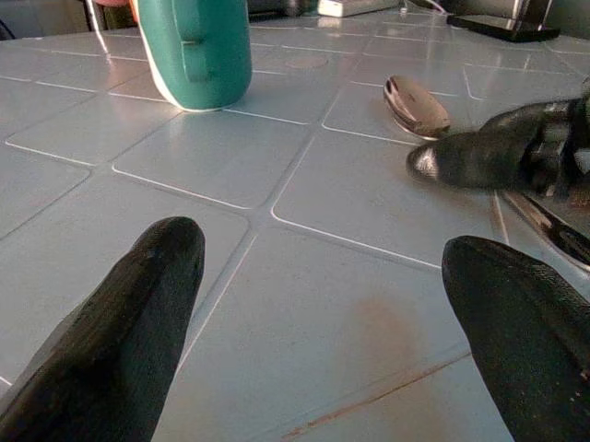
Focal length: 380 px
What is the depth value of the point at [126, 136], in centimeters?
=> Somewhere near 24.4 cm.
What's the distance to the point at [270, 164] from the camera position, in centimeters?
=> Looks like 20.7 cm.
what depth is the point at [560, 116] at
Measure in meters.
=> It's 0.145 m away.
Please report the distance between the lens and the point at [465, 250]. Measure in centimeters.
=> 9.1 cm.
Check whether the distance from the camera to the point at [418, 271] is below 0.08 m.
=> No
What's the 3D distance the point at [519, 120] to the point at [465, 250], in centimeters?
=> 9.9 cm or so.
